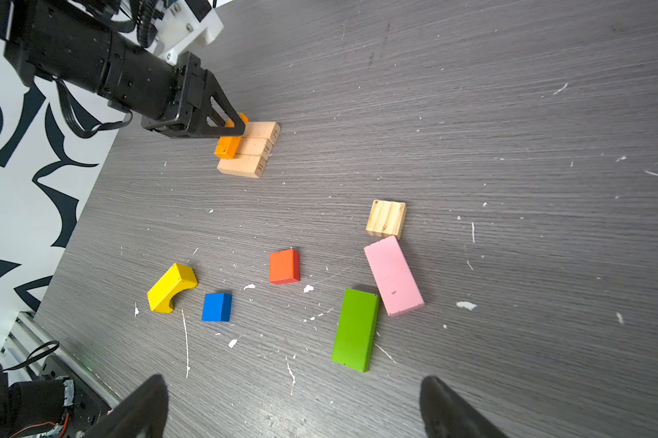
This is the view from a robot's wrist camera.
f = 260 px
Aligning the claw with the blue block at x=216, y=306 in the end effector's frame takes 8.5 cm to the left and 11.4 cm down.
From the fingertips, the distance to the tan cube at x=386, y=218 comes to 18.2 cm.
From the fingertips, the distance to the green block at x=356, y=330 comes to 14.1 cm.
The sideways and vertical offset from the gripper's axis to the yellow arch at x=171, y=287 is 14.8 cm to the left and 11.3 cm down.
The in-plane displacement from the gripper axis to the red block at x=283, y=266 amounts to 0.8 cm to the left and 6.3 cm down.
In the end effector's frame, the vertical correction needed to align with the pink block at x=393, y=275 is 4.0 cm down.
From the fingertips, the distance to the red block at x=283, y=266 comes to 18.3 cm.
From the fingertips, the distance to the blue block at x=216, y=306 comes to 22.5 cm.
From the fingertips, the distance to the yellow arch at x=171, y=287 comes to 27.7 cm.
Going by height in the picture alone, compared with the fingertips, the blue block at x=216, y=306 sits higher.
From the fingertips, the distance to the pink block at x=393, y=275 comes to 15.5 cm.
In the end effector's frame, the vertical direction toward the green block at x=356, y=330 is down.
